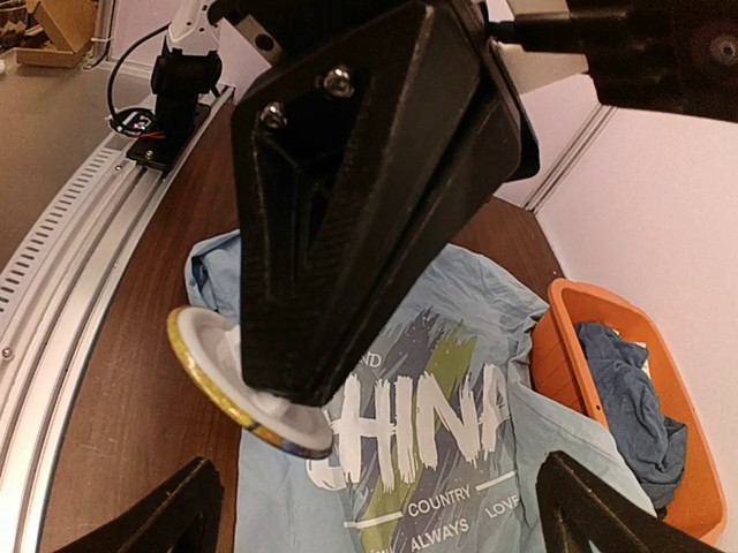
Work out how far pixel x=615, y=425 is from the camera's viewpoint. A rough figure will do.
=> 16 inches
what depth is pixel x=89, y=88 at
A rough figure will do.
=> 19 inches
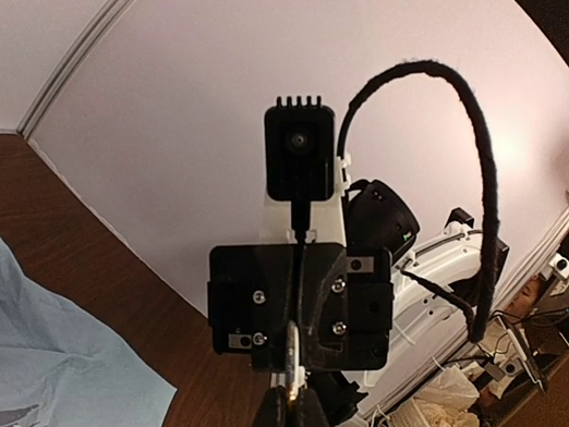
Work out how far pixel x=171, y=322 is from the camera's viewpoint. A rough figure will do.
=> 22 inches
what depth is pixel x=456, y=99 at
A rough figure will do.
=> 26 inches
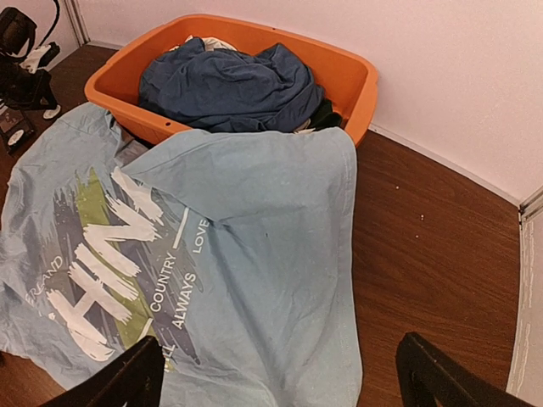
Work out how far pixel x=338, y=225 is from the camera's viewpoint. A rough figure will do.
=> 11 inches
what depth is pixel x=39, y=212 at
A rough figure will do.
=> 13 inches
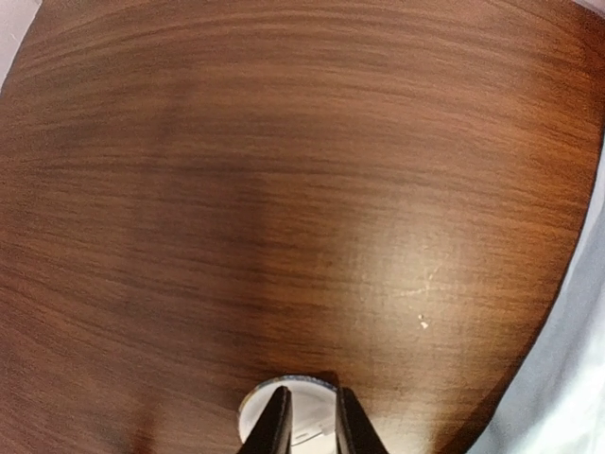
Work out how far pixel x=265, y=210 is from the camera's viewpoint. A rough figure will do.
=> 4 inches
what depth is pixel x=78, y=243 at
A rough figure will do.
=> 4 inches
